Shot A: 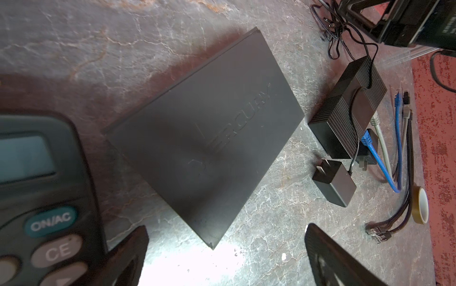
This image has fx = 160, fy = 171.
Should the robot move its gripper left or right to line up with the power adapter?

right

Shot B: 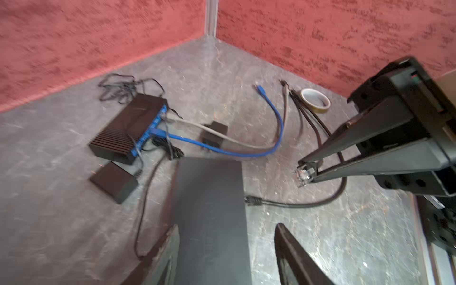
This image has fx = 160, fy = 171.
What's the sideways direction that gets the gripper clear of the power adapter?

right

